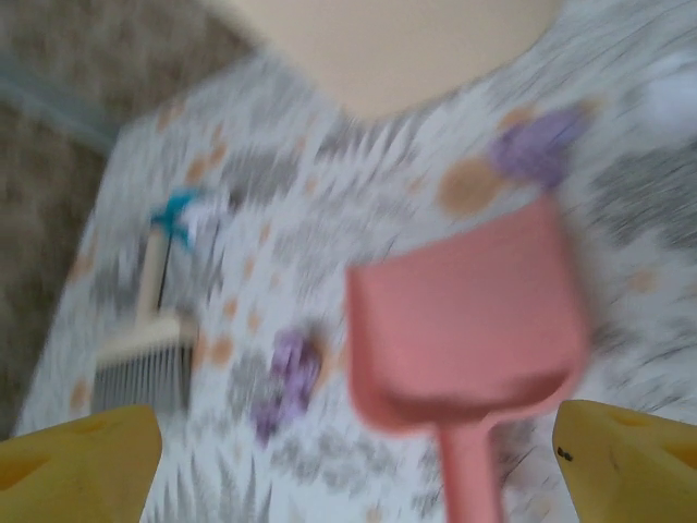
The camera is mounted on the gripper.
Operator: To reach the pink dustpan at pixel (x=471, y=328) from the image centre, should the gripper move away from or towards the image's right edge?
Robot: towards
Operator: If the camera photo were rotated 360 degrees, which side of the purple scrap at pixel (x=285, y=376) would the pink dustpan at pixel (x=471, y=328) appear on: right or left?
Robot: right
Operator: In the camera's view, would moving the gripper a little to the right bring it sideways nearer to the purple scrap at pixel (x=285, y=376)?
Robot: no
